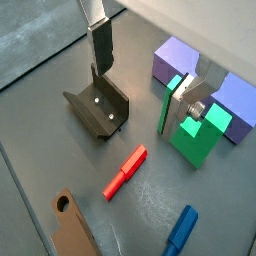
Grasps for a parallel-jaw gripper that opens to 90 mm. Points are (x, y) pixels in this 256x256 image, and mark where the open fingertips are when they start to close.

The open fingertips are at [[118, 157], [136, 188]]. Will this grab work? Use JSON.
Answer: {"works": true}

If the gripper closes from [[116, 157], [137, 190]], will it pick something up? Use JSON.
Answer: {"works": true}

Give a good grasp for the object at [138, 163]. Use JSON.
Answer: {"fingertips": [[118, 164], [133, 184]]}

